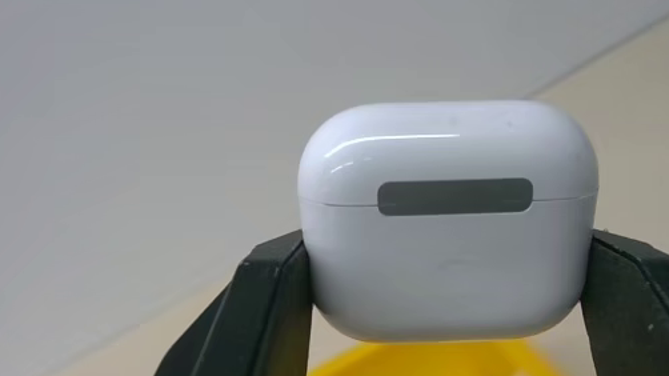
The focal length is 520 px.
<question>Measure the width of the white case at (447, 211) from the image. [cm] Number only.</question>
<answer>4.9</answer>
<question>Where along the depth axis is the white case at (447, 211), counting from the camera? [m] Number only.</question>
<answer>0.084</answer>
